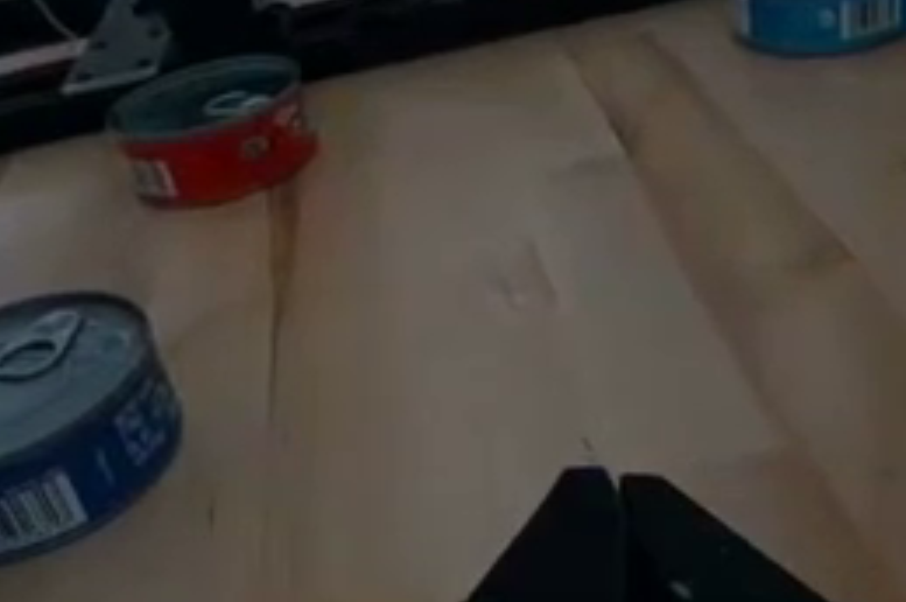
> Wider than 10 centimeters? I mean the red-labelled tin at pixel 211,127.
no
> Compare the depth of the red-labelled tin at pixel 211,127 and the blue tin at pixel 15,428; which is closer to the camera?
the blue tin
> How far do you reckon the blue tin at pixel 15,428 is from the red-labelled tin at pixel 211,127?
approximately 195 millimeters
